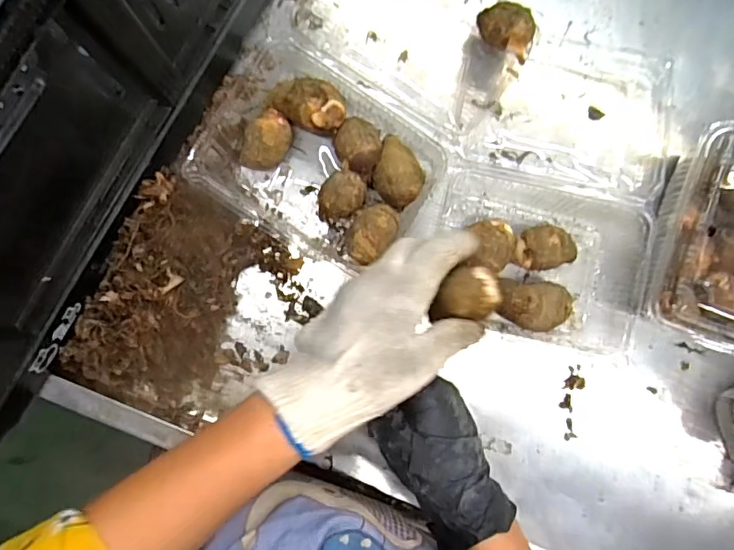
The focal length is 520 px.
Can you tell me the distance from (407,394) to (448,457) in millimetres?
73

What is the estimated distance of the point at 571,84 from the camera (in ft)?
1.48

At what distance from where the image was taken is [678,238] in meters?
0.40

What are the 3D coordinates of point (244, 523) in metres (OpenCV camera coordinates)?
(-0.082, 0.167, 0.349)

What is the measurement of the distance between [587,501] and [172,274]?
0.41 m

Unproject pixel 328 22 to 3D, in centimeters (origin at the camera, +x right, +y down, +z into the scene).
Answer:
(-3.2, -21.3, 43.6)

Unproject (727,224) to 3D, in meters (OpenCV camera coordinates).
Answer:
(0.292, -0.041, 0.408)

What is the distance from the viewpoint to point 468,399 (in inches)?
17.82

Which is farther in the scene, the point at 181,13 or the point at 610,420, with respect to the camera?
the point at 610,420

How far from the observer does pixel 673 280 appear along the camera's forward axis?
0.40 meters

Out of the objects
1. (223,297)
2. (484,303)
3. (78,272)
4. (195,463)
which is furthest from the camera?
(223,297)

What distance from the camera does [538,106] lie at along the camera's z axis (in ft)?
1.47

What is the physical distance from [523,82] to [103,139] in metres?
0.34

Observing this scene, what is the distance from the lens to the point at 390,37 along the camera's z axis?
1.453 feet

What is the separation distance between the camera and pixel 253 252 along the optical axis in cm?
42.9

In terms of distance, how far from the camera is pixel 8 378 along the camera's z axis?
365 millimetres

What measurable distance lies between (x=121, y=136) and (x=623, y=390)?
0.46 m

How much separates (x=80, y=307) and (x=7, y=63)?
0.22m

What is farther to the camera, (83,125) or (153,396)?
(153,396)

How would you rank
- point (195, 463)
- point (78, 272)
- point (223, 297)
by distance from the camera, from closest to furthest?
point (195, 463) < point (78, 272) < point (223, 297)

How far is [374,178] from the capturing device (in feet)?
1.35

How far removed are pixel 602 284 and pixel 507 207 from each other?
0.11 m
